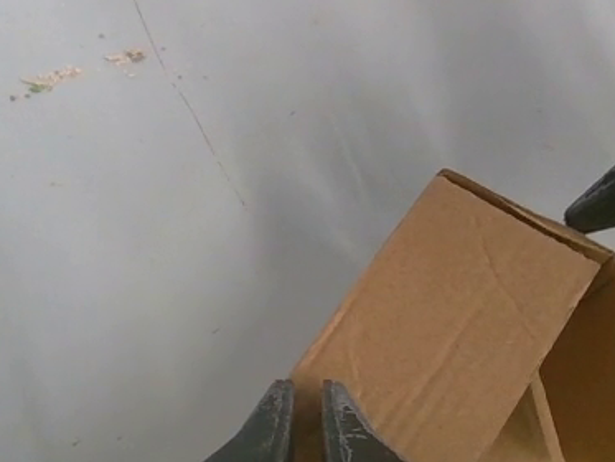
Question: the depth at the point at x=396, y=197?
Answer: ~268 millimetres.

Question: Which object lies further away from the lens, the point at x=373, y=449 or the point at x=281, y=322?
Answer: The point at x=281, y=322.

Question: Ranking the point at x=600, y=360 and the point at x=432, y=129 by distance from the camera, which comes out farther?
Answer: The point at x=432, y=129.

